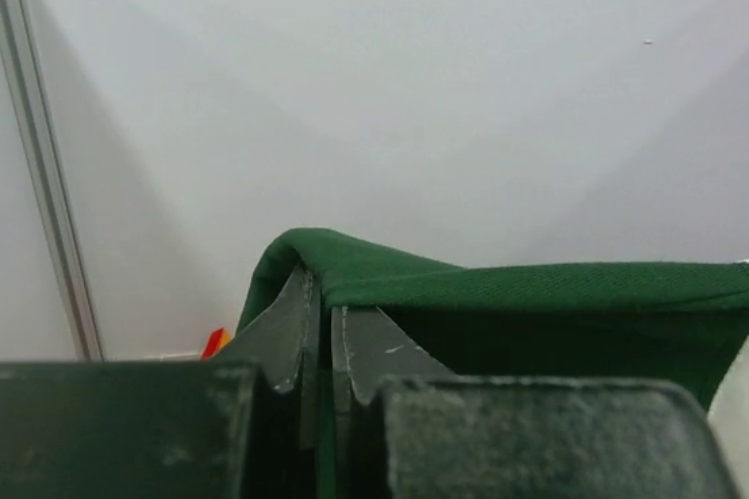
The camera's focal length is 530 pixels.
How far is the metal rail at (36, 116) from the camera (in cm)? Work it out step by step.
True size ≈ 3.9 cm
Edge pixels: (17, 121), (49, 113)
Size in the image = √((49 − 17)² + (121 − 113)²) = 33 px
Distance = focal length × true size / size in the image = 530 × 3.9 / 33 = 62.6 cm
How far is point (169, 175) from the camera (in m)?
0.718
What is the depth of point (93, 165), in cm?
70.3
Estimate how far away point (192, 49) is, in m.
0.666
